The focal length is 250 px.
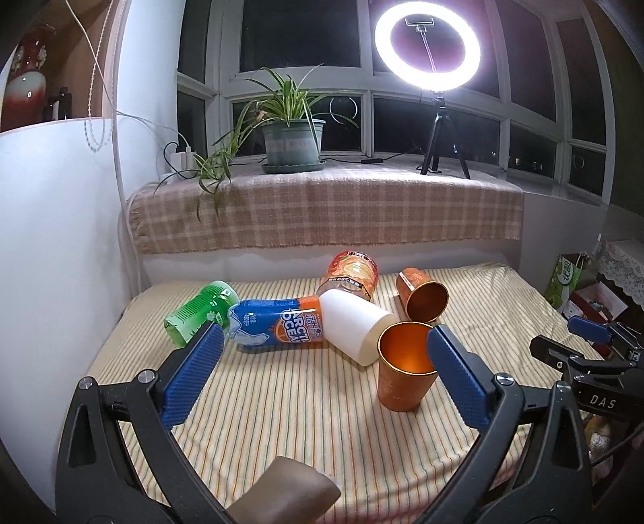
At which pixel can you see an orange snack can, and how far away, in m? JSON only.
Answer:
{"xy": [350, 273], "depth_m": 0.346}

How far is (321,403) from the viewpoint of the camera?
24.0cm

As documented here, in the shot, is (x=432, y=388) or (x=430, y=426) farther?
(x=432, y=388)

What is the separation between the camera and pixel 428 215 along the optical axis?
1.520 feet

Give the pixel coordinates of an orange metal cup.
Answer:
(403,368)

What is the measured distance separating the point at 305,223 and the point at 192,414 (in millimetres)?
366

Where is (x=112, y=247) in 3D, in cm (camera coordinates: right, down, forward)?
(-44.5, -1.7, 38.5)

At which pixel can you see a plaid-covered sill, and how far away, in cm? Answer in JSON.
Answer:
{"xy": [322, 213], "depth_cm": 45.5}

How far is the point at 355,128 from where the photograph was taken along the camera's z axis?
108.9 cm

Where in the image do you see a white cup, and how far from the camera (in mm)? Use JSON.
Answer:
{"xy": [356, 326], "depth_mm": 270}

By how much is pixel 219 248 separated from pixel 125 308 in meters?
0.274

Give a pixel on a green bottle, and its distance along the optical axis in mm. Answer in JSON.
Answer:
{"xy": [199, 312], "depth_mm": 303}

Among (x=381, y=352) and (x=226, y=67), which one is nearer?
(x=381, y=352)

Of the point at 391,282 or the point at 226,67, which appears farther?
the point at 226,67

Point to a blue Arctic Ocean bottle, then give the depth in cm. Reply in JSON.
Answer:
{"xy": [278, 321], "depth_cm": 29.8}

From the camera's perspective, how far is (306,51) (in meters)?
0.880

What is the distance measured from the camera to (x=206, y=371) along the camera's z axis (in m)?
0.081

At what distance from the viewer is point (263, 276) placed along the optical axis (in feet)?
1.660

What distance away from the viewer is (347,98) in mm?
1016

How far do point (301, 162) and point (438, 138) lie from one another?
31.7cm

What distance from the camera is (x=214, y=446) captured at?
0.592 feet

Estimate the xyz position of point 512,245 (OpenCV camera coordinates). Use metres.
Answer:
(0.508, -0.026, 0.516)

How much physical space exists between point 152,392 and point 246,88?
4.026ft
